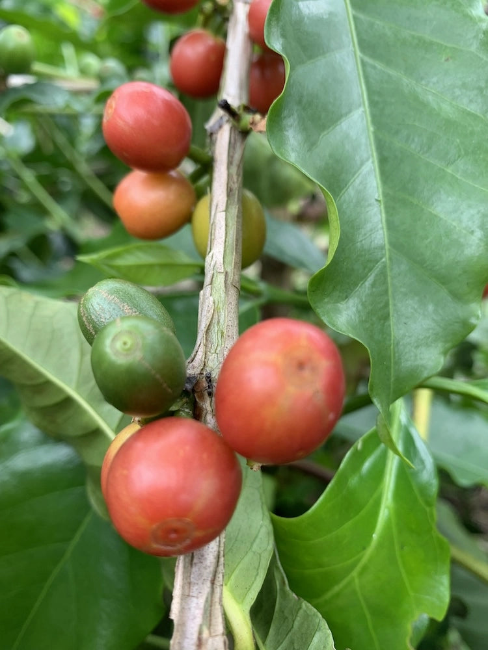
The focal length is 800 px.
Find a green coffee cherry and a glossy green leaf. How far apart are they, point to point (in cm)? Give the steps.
Green coffee cherry: at (138, 366), depth ~ 8.8 cm
Glossy green leaf: at (145, 264), depth ~ 14.3 cm
Gap across the image ~ 1.7 cm
Depth gap = 14.3 - 8.8 = 5.5 cm
Distance = sqrt(gap across the image**2 + depth gap**2) = sqrt(1.7**2 + 5.5**2) = 5.8 cm
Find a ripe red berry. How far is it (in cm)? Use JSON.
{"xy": [280, 390], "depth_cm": 8.5}
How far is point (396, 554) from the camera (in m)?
0.13
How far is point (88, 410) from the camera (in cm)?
12.9
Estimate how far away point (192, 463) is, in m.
0.09
